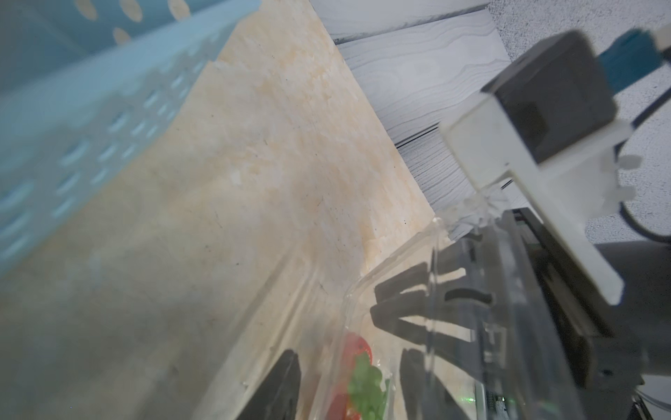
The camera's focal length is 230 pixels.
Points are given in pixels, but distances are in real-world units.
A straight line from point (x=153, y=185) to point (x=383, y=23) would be 18.0 inches long.
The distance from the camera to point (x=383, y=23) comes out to 16.1 inches.
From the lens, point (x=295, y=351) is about 5.2 inches away.
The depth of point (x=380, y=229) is 10.5 inches.
